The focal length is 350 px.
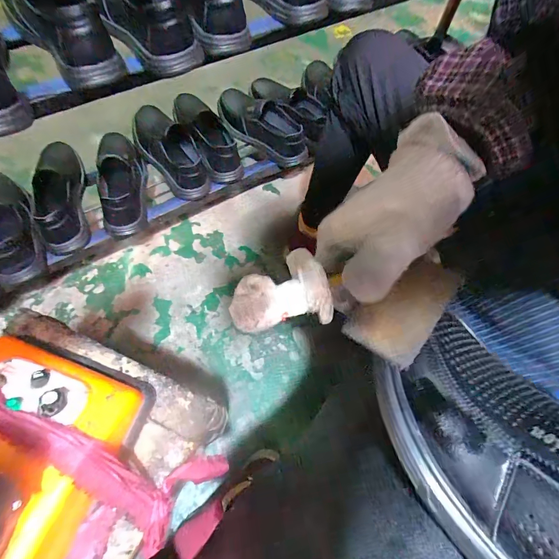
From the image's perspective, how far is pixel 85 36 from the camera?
1.390 feet

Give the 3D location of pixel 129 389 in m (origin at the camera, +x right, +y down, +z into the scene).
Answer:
(-0.162, 0.117, 0.365)

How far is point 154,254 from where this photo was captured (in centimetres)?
83.5

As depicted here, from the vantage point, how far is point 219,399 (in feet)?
2.245

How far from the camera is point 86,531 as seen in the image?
0.320 meters

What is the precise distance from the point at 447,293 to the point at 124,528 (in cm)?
37.6

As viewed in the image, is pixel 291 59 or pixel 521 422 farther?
pixel 291 59

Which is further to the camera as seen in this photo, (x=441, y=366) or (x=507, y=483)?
(x=441, y=366)

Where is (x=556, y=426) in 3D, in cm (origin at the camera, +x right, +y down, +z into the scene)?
(15.8, 8.4, 21.0)

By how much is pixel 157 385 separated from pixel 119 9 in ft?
1.956

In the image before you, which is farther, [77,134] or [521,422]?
[77,134]

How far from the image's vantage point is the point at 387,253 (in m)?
0.195

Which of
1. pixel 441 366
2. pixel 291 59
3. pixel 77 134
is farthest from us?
pixel 291 59

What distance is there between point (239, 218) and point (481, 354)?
722 millimetres

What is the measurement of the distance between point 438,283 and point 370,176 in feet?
1.613

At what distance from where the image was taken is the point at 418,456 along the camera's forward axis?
0.220 metres

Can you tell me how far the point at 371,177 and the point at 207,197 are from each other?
38.2 centimetres

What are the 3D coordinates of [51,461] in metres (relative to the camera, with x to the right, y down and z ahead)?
(-0.193, 0.153, 0.287)

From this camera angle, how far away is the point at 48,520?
0.277m

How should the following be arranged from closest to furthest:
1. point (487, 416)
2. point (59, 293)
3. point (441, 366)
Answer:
point (487, 416), point (441, 366), point (59, 293)

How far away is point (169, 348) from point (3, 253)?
1.151 feet

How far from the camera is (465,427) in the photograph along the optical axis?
21.1 centimetres

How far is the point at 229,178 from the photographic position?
0.813 metres
